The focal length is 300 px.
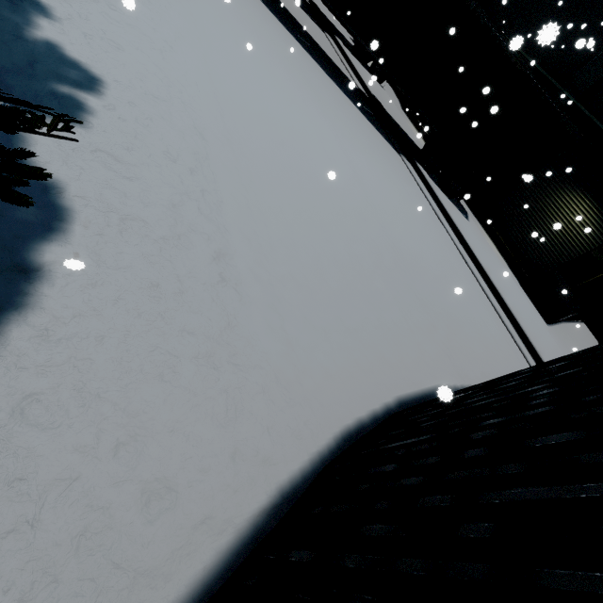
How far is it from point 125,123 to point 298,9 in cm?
1617

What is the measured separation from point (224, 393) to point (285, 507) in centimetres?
103

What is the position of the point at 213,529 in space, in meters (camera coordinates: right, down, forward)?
(-0.60, 1.56, 2.06)

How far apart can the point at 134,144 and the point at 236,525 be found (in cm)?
390

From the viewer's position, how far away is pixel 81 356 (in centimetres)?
211

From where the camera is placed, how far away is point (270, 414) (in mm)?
2756

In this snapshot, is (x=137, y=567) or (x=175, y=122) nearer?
(x=137, y=567)

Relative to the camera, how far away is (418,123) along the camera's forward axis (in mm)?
18438

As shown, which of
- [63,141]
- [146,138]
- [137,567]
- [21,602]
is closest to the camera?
[21,602]

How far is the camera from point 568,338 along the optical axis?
13664 mm

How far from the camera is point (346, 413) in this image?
3.45m

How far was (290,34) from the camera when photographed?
434 inches

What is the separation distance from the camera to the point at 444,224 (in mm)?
10258

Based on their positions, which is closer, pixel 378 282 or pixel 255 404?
pixel 255 404

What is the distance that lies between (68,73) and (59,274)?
2713 millimetres

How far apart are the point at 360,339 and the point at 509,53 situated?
10.9 m

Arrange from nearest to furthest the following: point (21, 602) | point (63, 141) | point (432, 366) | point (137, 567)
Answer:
point (21, 602)
point (137, 567)
point (63, 141)
point (432, 366)

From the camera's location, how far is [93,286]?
2385 millimetres

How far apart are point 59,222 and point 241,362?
1.91m

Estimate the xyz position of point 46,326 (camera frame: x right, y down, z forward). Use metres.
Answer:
(-1.76, 0.17, 2.08)

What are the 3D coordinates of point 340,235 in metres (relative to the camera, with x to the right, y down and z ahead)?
(0.72, -1.22, 5.55)

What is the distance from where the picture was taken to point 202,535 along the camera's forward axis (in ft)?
6.59

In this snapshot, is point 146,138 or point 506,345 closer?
point 146,138
